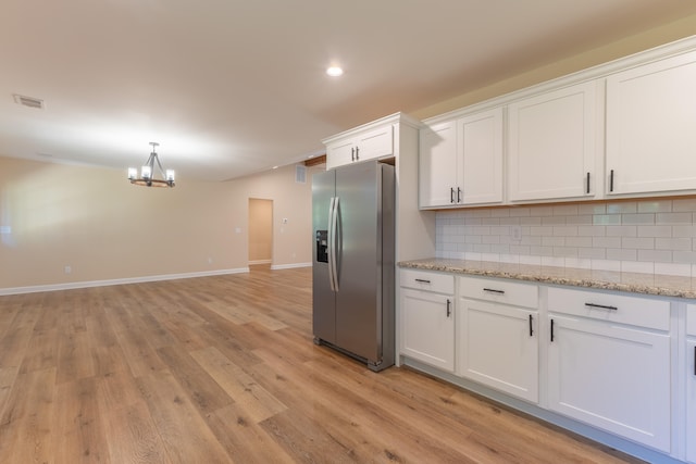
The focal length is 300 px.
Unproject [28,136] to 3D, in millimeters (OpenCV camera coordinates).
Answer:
(-4226, -1267, 4012)

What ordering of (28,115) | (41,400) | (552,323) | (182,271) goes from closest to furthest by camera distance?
(552,323) → (41,400) → (28,115) → (182,271)

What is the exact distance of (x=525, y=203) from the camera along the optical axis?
220cm

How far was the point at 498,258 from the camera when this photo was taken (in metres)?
2.57

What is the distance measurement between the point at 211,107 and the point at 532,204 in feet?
9.98

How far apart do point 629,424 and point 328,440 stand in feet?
5.26

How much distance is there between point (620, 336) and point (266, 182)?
27.2ft

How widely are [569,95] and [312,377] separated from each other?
276cm

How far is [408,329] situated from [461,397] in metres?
0.62

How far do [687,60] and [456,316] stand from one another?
1.96 meters

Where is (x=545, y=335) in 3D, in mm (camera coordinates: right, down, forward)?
(1212, 634, 1860)

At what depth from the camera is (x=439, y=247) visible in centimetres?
297

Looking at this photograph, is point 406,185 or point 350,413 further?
point 406,185

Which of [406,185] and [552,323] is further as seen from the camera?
[406,185]

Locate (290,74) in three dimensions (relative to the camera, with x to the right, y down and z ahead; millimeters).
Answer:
(-457, -1261, 2424)

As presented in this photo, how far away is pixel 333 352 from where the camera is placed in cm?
297

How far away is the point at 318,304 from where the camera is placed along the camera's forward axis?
3.14m

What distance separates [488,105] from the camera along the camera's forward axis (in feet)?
7.66

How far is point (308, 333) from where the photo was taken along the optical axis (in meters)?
3.52

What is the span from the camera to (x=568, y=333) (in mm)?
1778

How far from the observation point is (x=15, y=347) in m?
3.09

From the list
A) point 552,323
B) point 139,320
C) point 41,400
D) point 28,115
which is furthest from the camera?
point 139,320
